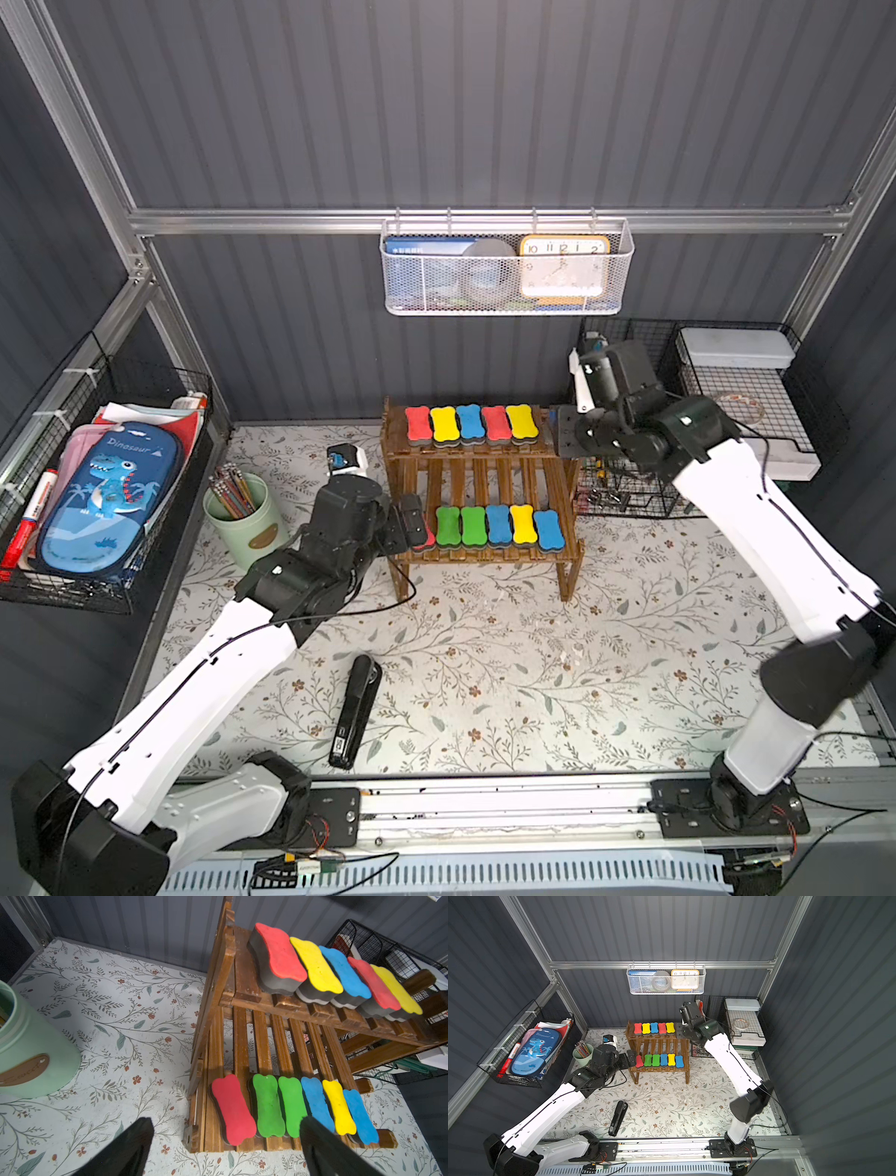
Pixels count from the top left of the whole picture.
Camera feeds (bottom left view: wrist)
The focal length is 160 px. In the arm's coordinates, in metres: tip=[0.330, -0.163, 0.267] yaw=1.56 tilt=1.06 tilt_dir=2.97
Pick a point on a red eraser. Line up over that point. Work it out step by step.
Red eraser: pixel (232, 1109)
Going straight down, the gripper lands at: (199, 1133)
Error right in the picture ≈ 0.035 m
Error up in the picture ≈ 0.021 m
Picture right, in the arm's axes = (cos(yaw), sin(yaw)) = (cos(1.56), sin(1.56)) = (0.011, 1.000)
Picture up, in the arm's axes = (-sin(yaw), cos(yaw)) = (-1.000, 0.011)
Move = error right · picture right + error up · picture up = 0.035 · (0.011, 1.000) + 0.021 · (-1.000, 0.011) = (-0.021, 0.035) m
Target = tip + move = (0.330, -0.163) + (-0.021, 0.035) = (0.309, -0.128) m
Length of the move = √((-0.021)² + 0.035²) = 0.041 m
Lined up to begin with (within 0.02 m)? 0.041 ≥ 0.02, so no
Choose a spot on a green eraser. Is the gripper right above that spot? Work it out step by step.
Green eraser: pixel (267, 1104)
Going straight down, the gripper lands at: (199, 1133)
Error right in the picture ≈ 0.082 m
Error up in the picture ≈ 0.029 m
Picture right, in the arm's axes = (cos(yaw), sin(yaw)) = (cos(1.56), sin(1.56)) = (0.011, 1.000)
Picture up, in the arm's axes = (-sin(yaw), cos(yaw)) = (-1.000, 0.011)
Move = error right · picture right + error up · picture up = 0.082 · (0.011, 1.000) + 0.029 · (-1.000, 0.011) = (-0.028, 0.082) m
Target = tip + move = (0.330, -0.163) + (-0.028, 0.082) = (0.302, -0.081) m
Length of the move = √((-0.028)² + 0.082²) = 0.087 m
Lined up (within 0.02 m)? 0.087 ≥ 0.02, so no
